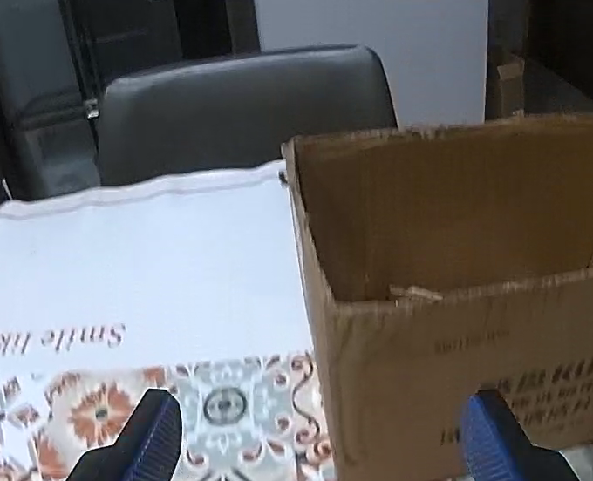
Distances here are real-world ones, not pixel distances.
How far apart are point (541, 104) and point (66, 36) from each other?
2.25 metres

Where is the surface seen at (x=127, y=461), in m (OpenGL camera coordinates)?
(-0.032, -0.041, -0.092)

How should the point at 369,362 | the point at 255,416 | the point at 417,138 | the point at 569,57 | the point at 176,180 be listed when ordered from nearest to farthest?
the point at 369,362 < the point at 417,138 < the point at 255,416 < the point at 176,180 < the point at 569,57

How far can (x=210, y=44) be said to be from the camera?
4.423ft

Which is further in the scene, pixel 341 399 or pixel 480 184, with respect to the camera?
pixel 480 184

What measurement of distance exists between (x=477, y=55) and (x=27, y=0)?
1241 millimetres

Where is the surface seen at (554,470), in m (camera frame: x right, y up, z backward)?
(0.048, -0.042, -0.085)

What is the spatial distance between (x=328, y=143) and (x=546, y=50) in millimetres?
3308

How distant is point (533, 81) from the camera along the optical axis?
9.184 feet

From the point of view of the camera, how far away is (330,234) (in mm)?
342

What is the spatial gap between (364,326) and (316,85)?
0.50 metres

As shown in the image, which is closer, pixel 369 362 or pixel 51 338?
pixel 369 362

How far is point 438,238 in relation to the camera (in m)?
0.35

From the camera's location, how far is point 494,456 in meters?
0.10

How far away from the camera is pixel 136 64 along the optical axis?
4.585ft

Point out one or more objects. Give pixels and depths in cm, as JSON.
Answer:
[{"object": "open brown cardboard box", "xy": [511, 296], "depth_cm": 19.1}]

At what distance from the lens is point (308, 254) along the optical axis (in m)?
0.22

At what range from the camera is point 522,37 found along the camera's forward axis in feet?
10.46
